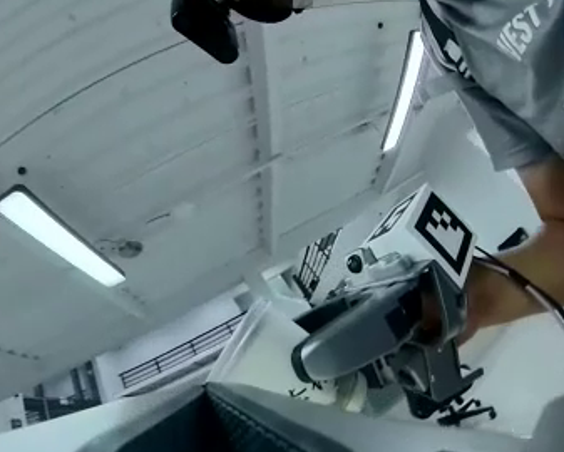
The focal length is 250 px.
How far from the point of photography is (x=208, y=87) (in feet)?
5.307

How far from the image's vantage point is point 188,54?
1362 mm

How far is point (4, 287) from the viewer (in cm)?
139.3

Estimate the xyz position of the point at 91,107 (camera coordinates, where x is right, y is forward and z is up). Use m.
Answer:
(-1.077, 1.172, 0.762)

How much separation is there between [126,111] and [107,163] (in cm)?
40.6

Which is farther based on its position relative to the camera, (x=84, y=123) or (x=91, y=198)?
(x=91, y=198)

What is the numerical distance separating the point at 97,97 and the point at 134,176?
687 mm

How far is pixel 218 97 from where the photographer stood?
1728 millimetres

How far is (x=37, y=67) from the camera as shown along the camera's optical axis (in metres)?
0.814

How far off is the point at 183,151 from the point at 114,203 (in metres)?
0.713

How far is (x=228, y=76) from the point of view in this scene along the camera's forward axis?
1.650 m

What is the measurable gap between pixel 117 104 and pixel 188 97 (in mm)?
479

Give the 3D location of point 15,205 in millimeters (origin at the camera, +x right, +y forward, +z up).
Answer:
(-1380, 868, 168)

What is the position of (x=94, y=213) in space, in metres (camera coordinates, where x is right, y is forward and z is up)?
(-1.491, 1.671, 0.144)

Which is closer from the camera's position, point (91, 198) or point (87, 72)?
point (87, 72)

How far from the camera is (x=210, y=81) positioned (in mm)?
1589

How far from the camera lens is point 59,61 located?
88.0 cm

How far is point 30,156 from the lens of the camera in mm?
1053

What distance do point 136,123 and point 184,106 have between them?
0.356m

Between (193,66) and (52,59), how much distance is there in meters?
0.839
